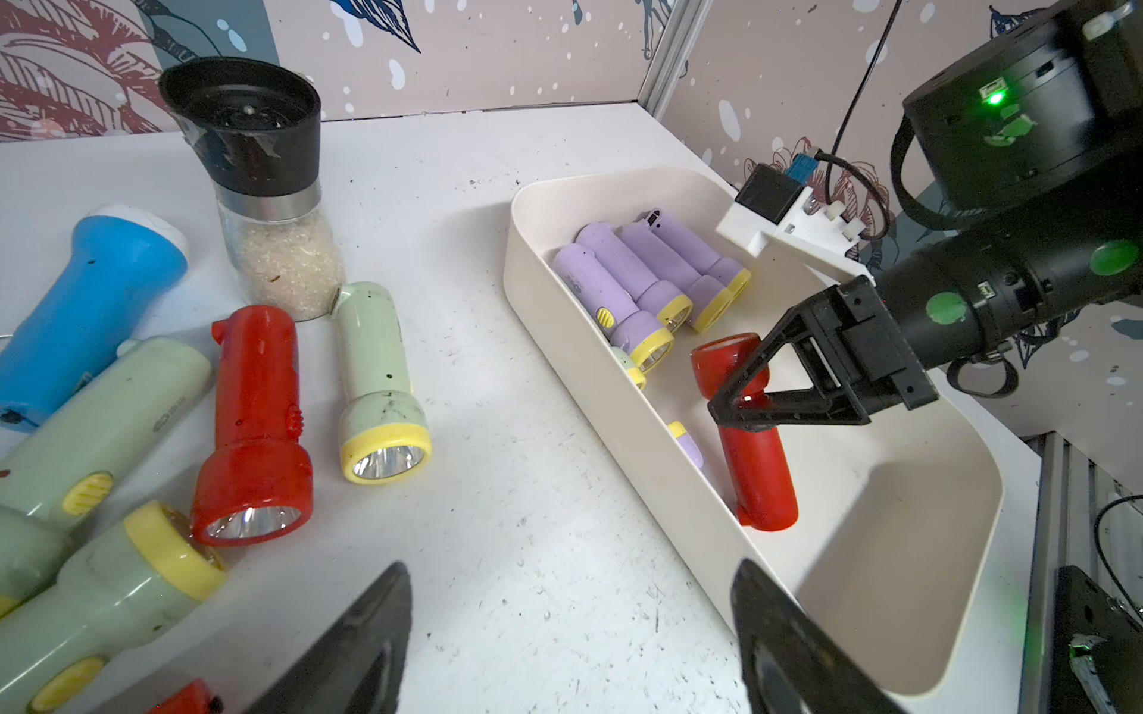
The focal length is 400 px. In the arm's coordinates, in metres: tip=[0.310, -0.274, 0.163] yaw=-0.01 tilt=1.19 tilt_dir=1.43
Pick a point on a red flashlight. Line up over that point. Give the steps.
Red flashlight: at (758, 469)
Where the gripper would land: (480, 647)
Gap right in the picture ≈ 0.156 m
Gap up in the picture ≈ 0.087 m
Picture right, in the arm's axes = (cos(yaw), sin(yaw)) = (cos(-0.01), sin(-0.01)) = (1.000, -0.010)
Picture up, in the arm's axes = (-sin(yaw), cos(yaw)) = (0.010, 1.000)
Move = gap right · picture right + gap up · picture up = 0.156 · (1.000, -0.010) + 0.087 · (0.010, 1.000) = (0.157, 0.085) m
New position = tip + move = (0.310, -0.274) + (0.157, 0.085) = (0.467, -0.189) m
Distance to move = √(0.157² + 0.085²) = 0.179 m
Already lined up (within 0.02 m)? 0.179 ≥ 0.02, so no
